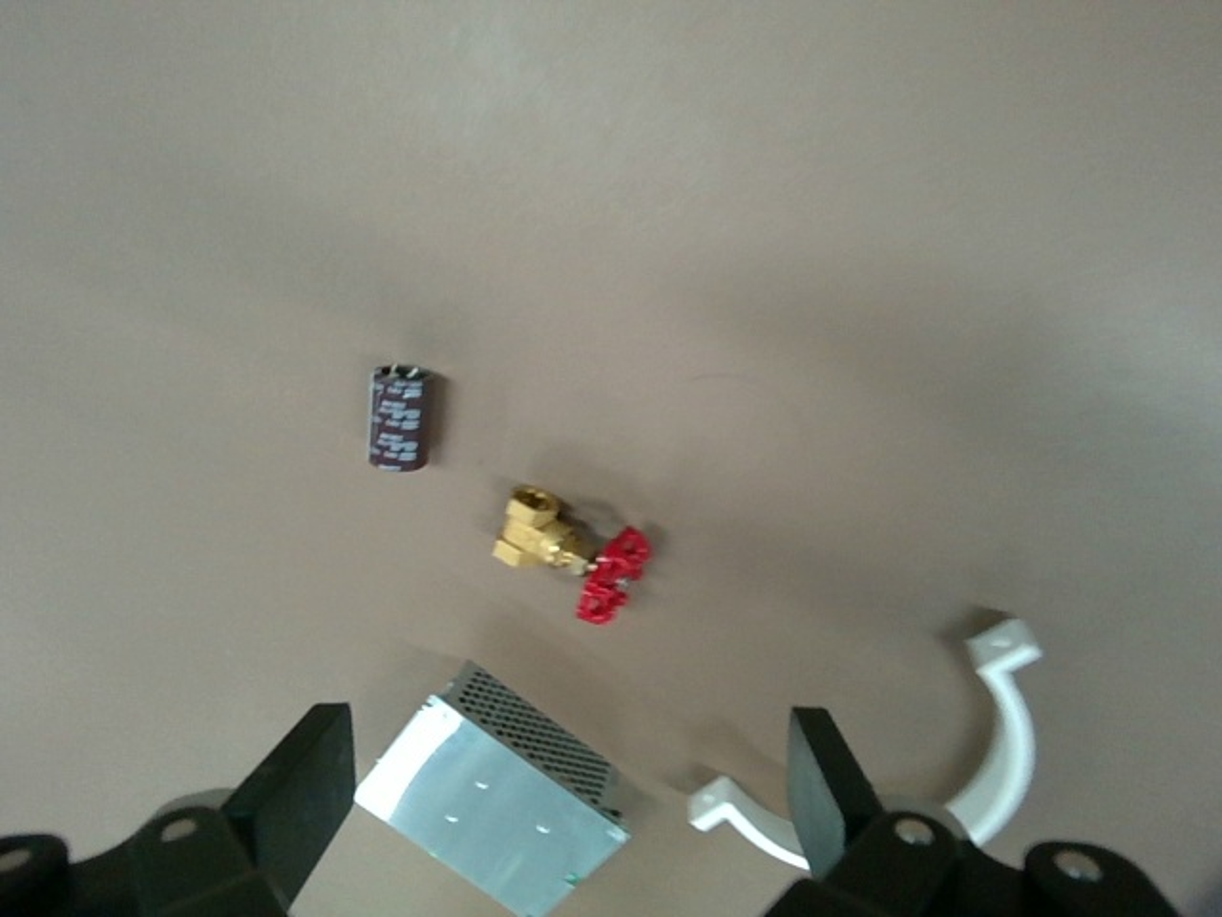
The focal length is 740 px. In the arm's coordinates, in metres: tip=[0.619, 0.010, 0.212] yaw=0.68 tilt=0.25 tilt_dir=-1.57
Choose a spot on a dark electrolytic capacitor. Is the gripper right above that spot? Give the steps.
Dark electrolytic capacitor: pixel (401, 390)
Where the gripper would land: (663, 474)
Gap right in the image ≈ -0.122 m
Gap up in the image ≈ 0.045 m
Image right, in the arm's axes = (cos(yaw), sin(yaw)) = (cos(0.68), sin(0.68)) = (0.778, 0.629)
Image up, in the arm's axes = (-sin(yaw), cos(yaw)) = (-0.629, 0.778)
Move = gap right × image right + gap up × image up = -0.122 × (0.778, 0.629) + 0.045 × (-0.629, 0.778) = (-0.123, -0.042) m
New position = tip + move = (0.619, 0.010) + (-0.123, -0.042) = (0.496, -0.032) m
Length of the move = √((-0.123)² + (-0.042)²) = 0.130 m
Lined up (within 0.02 m)? 0.130 ≥ 0.02, so no
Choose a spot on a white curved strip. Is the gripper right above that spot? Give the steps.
White curved strip: pixel (986, 803)
Where the gripper would land: (663, 474)
Gap right in the image ≈ 0.165 m
Gap up in the image ≈ -0.164 m
Image right, in the arm's axes = (cos(yaw), sin(yaw)) = (cos(0.68), sin(0.68)) = (0.778, 0.629)
Image up, in the arm's axes = (-sin(yaw), cos(yaw)) = (-0.629, 0.778)
Move = gap right × image right + gap up × image up = 0.165 × (0.778, 0.629) + (-0.164) × (-0.629, 0.778) = (0.232, -0.024) m
New position = tip + move = (0.619, 0.010) + (0.232, -0.024) = (0.851, -0.014) m
Length of the move = √(0.232² + (-0.024)²) = 0.233 m
Lined up (within 0.02 m)? 0.233 ≥ 0.02, so no
